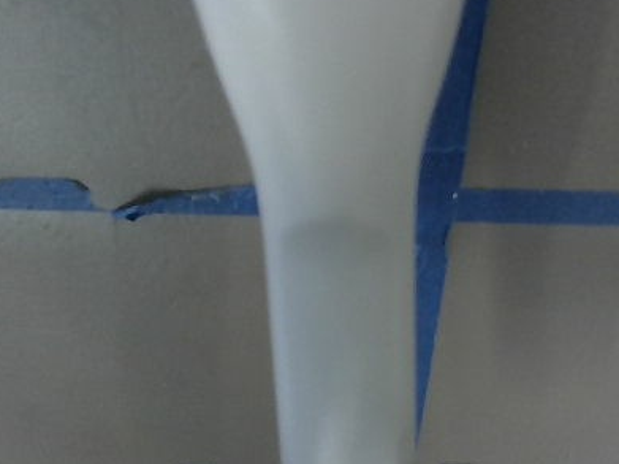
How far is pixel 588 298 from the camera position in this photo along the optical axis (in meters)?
0.19

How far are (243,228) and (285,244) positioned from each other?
0.08 metres

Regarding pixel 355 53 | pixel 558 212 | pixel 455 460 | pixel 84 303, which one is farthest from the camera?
pixel 455 460

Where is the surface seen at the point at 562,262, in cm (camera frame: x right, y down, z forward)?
(6.2, 0.7, 18.2)

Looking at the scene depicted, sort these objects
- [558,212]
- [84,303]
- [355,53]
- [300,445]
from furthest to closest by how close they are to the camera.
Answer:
[84,303], [558,212], [300,445], [355,53]

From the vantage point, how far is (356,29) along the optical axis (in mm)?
88

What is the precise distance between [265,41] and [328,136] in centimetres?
1.5

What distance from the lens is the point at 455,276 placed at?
0.614 feet

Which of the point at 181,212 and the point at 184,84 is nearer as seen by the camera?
the point at 184,84

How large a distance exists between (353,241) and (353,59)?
2.5cm

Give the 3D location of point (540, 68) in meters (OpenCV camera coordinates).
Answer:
(0.046, -0.033, 0.150)

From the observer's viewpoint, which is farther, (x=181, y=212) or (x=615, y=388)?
(x=615, y=388)

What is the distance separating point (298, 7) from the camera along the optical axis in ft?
0.28

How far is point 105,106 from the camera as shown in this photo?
0.16 meters

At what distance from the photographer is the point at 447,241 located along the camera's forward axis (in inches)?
7.09

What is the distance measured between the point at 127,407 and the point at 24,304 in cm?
5.1

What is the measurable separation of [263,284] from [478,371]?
0.221 ft

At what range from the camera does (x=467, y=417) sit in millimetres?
223

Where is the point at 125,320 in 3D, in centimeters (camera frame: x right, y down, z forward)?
(-5.2, 2.5, 20.6)

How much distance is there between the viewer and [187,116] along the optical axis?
162 millimetres

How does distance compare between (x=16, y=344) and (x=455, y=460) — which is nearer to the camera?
(x=16, y=344)

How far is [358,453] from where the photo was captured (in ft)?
0.37
